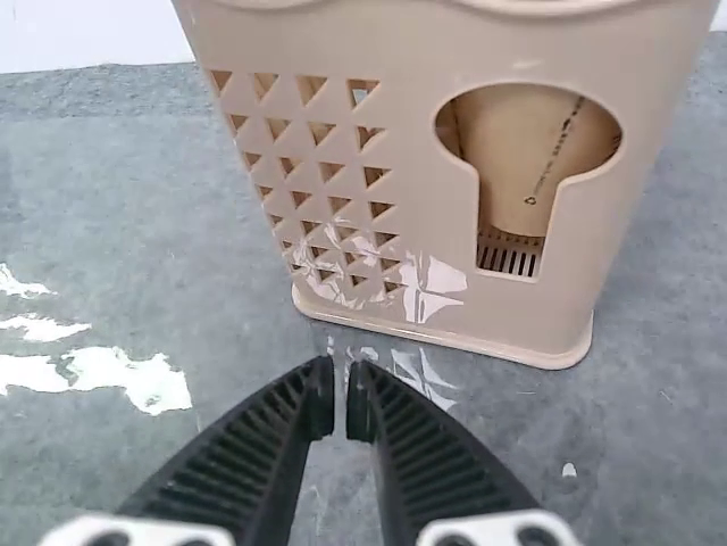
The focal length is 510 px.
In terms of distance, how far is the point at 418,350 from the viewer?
238mm

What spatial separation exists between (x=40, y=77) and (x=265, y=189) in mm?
392

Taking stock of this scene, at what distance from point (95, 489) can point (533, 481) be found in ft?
0.589

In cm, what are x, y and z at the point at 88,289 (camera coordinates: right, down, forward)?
(-16.1, 0.9, 28.9)

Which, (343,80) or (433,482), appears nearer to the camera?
(433,482)

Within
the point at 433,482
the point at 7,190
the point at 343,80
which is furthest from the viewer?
the point at 7,190

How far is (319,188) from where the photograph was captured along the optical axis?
0.182 metres

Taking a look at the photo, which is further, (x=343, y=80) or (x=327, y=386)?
(x=343, y=80)

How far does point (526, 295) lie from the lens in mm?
192

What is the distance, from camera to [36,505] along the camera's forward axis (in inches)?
8.47

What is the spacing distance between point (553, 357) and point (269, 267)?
153 mm

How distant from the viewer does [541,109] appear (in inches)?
5.25

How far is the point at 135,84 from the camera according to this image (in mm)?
427

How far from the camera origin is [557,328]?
0.671ft

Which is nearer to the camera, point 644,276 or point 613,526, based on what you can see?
point 613,526

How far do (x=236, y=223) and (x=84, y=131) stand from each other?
18.0 cm

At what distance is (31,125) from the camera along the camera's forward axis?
40.8 centimetres

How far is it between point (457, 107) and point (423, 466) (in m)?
0.099

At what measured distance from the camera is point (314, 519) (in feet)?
0.651

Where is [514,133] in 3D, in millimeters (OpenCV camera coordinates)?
(38, -39, 142)

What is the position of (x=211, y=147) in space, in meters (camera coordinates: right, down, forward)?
(-0.114, -0.088, 0.358)

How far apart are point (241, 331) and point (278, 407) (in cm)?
15.7

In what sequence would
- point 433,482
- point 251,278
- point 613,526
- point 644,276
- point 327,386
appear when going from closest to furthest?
point 433,482 → point 327,386 → point 613,526 → point 644,276 → point 251,278
